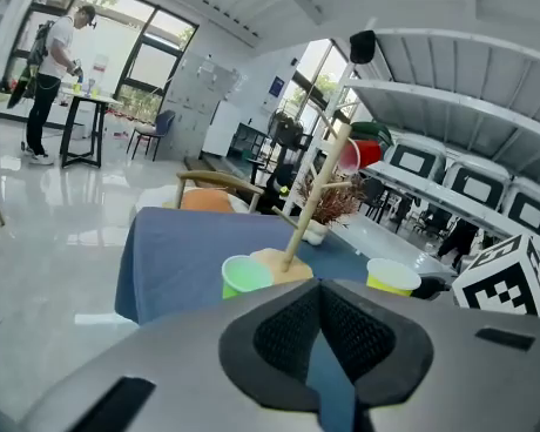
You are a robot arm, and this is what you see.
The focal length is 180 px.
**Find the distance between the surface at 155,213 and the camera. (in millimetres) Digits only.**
424

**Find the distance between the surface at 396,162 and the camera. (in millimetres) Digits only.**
738

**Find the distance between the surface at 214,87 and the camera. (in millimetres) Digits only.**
2731

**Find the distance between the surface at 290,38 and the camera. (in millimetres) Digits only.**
2079

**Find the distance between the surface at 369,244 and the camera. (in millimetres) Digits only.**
742

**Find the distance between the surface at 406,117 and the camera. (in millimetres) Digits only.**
822

